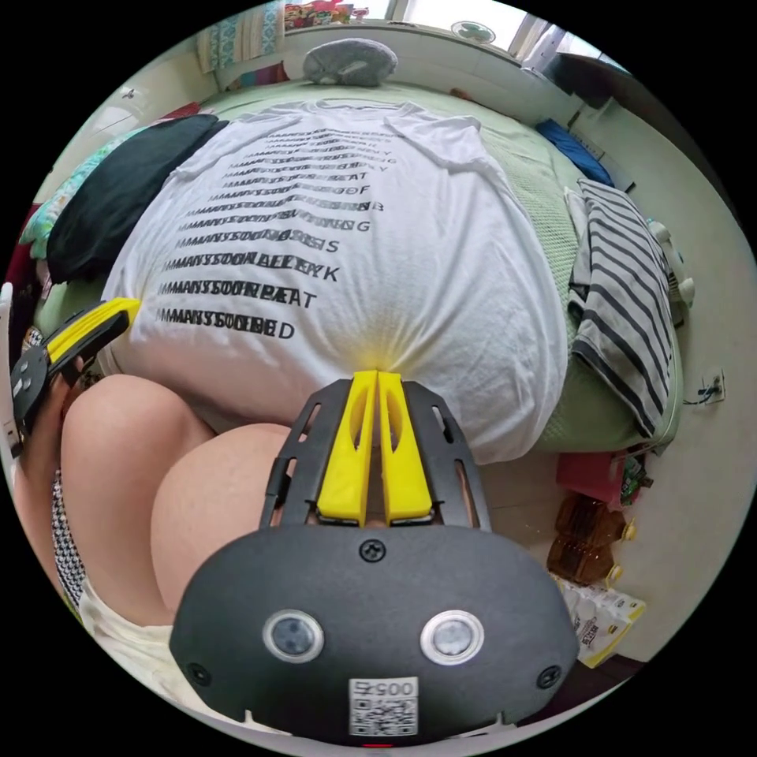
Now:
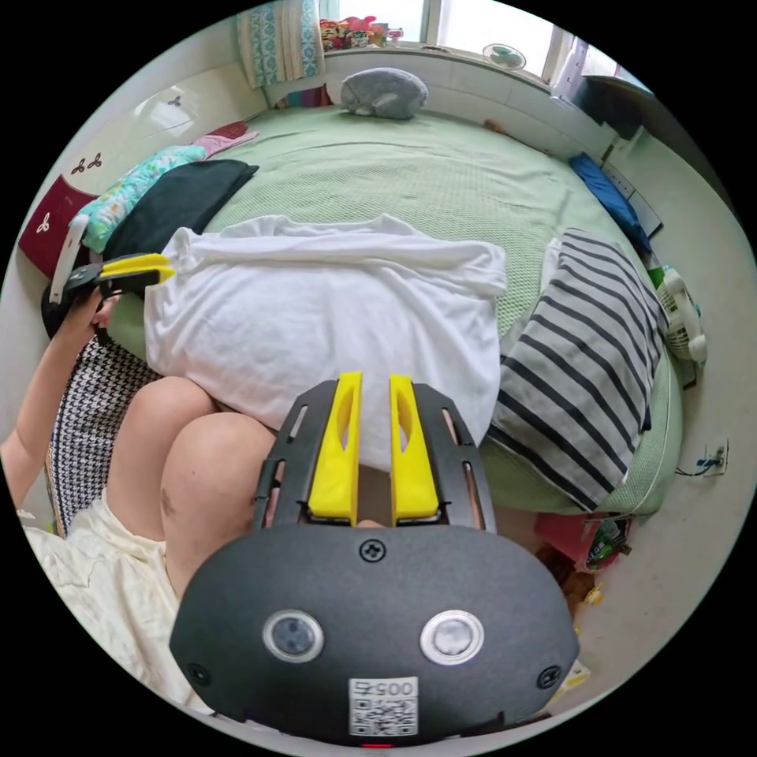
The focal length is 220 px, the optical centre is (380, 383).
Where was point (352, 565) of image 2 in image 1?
on the gripper
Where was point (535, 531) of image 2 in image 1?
[557, 482]
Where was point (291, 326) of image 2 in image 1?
[335, 248]
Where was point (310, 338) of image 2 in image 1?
[373, 261]
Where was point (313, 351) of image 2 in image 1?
[384, 278]
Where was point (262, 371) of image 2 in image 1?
[296, 322]
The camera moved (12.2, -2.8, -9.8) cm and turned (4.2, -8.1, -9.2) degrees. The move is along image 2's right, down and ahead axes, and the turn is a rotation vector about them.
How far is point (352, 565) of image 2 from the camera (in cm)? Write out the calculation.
Match in image 1: it moves with the camera, so can't triangulate
Depth ≈ 4.2 cm
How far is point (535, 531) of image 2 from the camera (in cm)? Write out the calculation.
Match in image 1: (557, 482)
Lens distortion: too large to triangulate
Depth ≈ 64.5 cm
